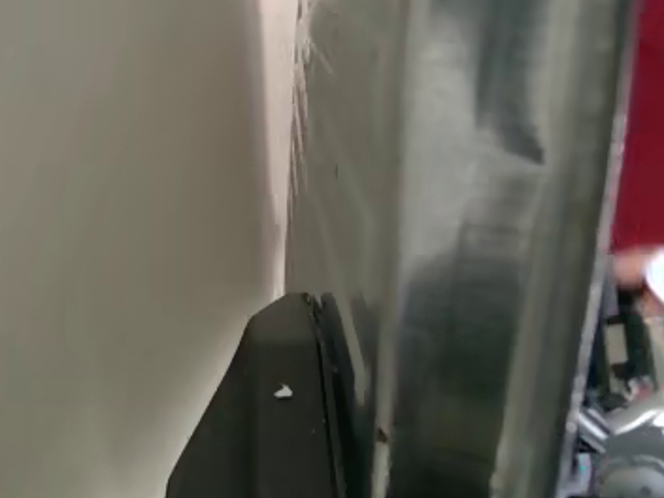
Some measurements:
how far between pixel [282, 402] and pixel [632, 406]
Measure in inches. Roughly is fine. 14 inches
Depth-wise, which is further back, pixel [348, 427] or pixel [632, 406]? pixel [632, 406]
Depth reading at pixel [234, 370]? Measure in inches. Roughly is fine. 3 inches
